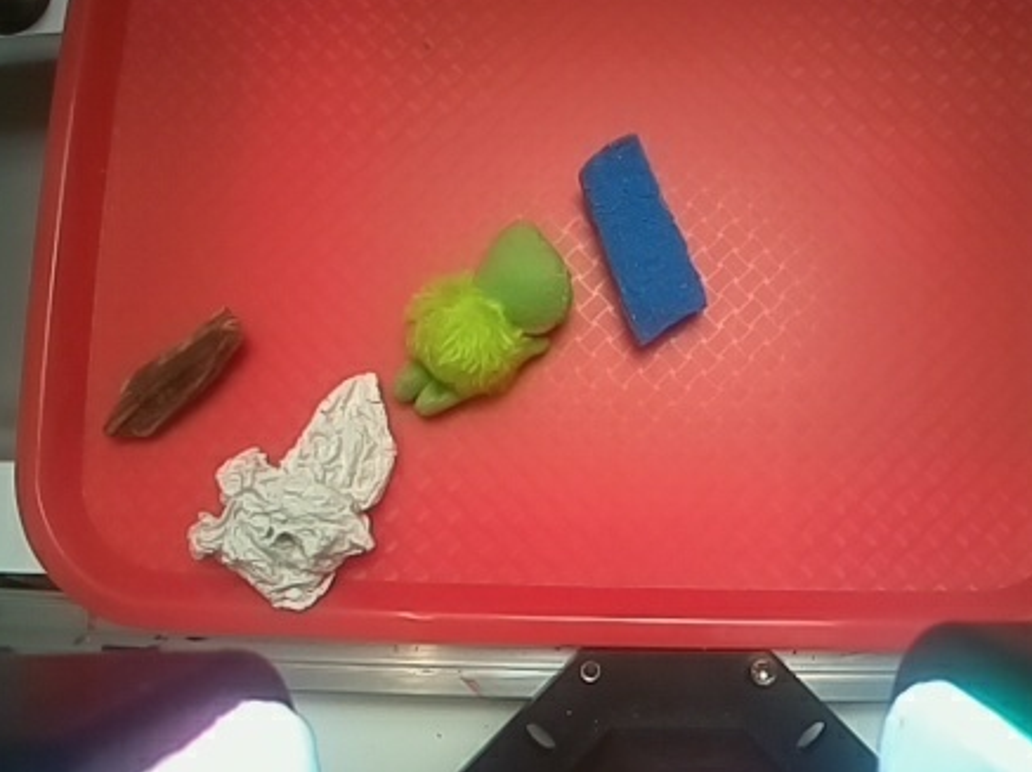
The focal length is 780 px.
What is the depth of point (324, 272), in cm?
32.8
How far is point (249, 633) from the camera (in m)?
0.30
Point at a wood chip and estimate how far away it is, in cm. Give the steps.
Position in the image: (178, 374)
Edge pixels: (157, 359), (193, 403)
Size in pixels = sqrt((193 - 157)^2 + (403 - 359)^2) = 57 px
Physical size: about 2.3 cm
Depth = focal length * physical size / size in pixels = 780 * 2.3 / 57 = 31.5 cm
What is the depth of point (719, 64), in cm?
33.5
